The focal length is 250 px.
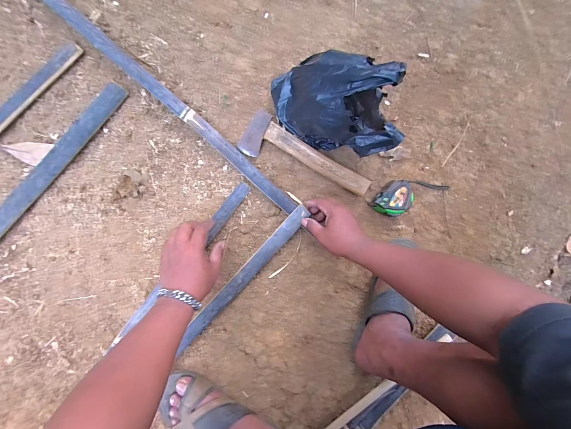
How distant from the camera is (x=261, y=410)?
0.518 m

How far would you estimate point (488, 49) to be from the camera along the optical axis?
1.887ft

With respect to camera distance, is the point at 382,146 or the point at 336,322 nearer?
the point at 382,146

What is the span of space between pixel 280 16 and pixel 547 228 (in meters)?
0.823

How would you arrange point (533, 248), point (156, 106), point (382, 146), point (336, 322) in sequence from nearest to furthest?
point (382, 146) < point (156, 106) < point (336, 322) < point (533, 248)

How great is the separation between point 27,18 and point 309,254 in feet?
2.180

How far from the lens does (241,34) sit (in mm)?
502

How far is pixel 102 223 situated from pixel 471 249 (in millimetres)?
790

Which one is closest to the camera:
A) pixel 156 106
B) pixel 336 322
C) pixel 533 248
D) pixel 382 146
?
pixel 382 146

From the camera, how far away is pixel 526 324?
22.1 cm

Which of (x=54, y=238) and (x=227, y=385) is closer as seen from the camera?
(x=54, y=238)

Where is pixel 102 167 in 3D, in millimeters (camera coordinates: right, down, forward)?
(-341, -87, 468)

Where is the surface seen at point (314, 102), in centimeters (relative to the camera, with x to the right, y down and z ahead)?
(4.8, -18.5, 41.5)

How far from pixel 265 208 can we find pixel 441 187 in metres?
0.399

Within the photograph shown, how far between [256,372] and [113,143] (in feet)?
1.750

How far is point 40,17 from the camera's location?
0.442 m

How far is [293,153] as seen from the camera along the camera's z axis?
19.89 inches

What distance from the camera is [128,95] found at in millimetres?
469

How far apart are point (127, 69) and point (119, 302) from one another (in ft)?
1.419

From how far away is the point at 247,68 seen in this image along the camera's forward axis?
1.661 feet

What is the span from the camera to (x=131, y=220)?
477 millimetres

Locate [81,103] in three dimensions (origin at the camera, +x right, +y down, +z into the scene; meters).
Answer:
(-0.376, -0.204, 0.462)

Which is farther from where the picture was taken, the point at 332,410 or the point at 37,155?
the point at 332,410
